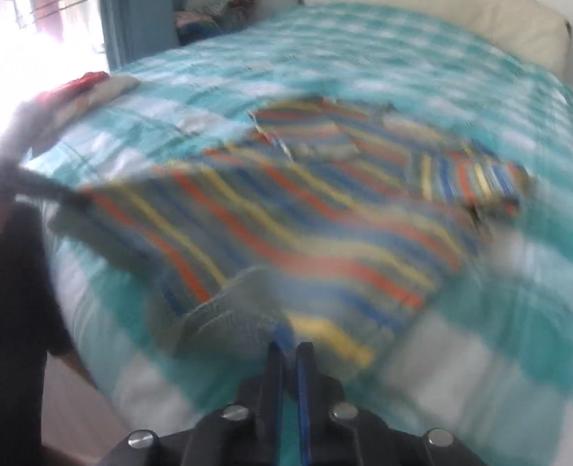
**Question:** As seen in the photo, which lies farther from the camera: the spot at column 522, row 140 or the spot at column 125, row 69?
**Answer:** the spot at column 125, row 69

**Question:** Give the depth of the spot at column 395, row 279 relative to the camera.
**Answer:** 0.236 metres

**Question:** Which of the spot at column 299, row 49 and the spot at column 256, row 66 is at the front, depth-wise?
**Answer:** the spot at column 256, row 66

